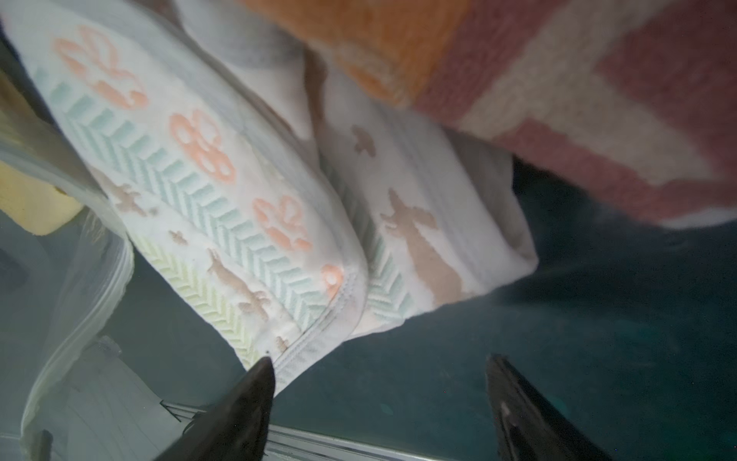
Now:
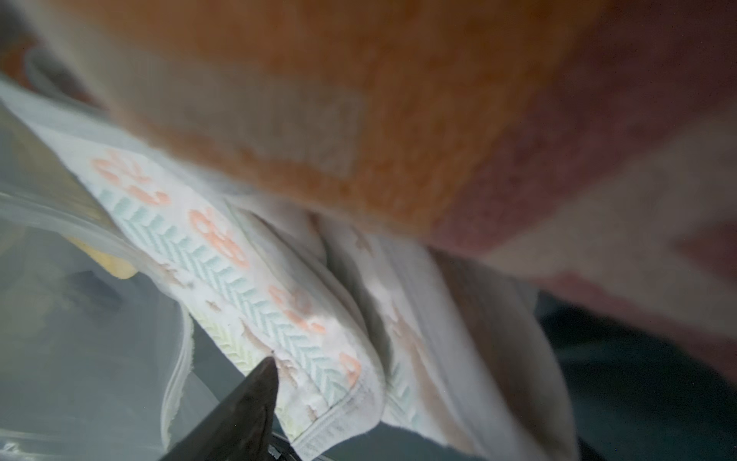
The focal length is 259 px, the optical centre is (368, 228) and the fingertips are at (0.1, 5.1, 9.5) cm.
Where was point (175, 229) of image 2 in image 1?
[146, 140]
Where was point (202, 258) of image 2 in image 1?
[174, 177]
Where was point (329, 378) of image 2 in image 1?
[305, 303]
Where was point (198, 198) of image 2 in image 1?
[188, 96]
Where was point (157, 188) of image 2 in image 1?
[134, 86]
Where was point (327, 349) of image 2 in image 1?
[309, 268]
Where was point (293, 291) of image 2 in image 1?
[282, 201]
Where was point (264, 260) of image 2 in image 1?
[258, 163]
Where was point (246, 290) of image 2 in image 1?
[224, 213]
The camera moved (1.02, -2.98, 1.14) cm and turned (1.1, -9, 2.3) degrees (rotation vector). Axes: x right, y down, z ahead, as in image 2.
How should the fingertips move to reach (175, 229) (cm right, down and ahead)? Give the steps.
Same point in image 1: (146, 140)
Lens distortion: small
Without the rotation = (146, 140) rotated by (-1.1, 9, -2.3) degrees = (207, 162)
Disparity in y = 162 - 229 = -67 px
Pixels from centre = 162 - 228 = -66 px
Depth = (focal length * move down - pixels from centre * move ahead) / disparity = (259 * (-2.98) - (-66) * 1.14) / (-67) = (-771.82 - (-75.24)) / (-67) = -696.58 / (-67) = 10.4 cm
Right of the camera = (x - centre x) * depth / focal length = (175 - 368) * 10.4 / 259 = -7.7 cm
Down from the camera = (y - centre y) * depth / focal length = (229 - 228) * 10.4 / 259 = 0.0 cm
Offset = (right, down, depth) - fingertips = (-7.7, 0.0, 10.4) - (0.1, 5.1, 9.5) = (-7.8, -5.1, 0.9) cm
If I closed now, would that point be between the fingertips? no
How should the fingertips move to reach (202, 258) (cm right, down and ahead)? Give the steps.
Same point in image 1: (174, 177)
Lens distortion: small
Without the rotation = (174, 177) rotated by (-1.1, 9, -2.3) degrees = (230, 193)
Disparity in y = 193 - 258 = -65 px
Pixels from centre = 193 - 228 = -35 px
Depth = (focal length * move down - pixels from centre * move ahead) / disparity = (259 * (-2.98) - (-35) * 1.14) / (-65) = (-771.82 - (-39.9)) / (-65) = -731.92 / (-65) = 11.3 cm
Right of the camera = (x - centre x) * depth / focal length = (202 - 368) * 11.3 / 259 = -7.2 cm
Down from the camera = (y - centre y) * depth / focal length = (258 - 228) * 11.3 / 259 = 1.3 cm
Offset = (right, down, depth) - fingertips = (-7.2, 1.3, 11.3) - (0.1, 5.1, 9.5) = (-7.3, -3.8, 1.8) cm
If I closed now, would that point be between the fingertips? no
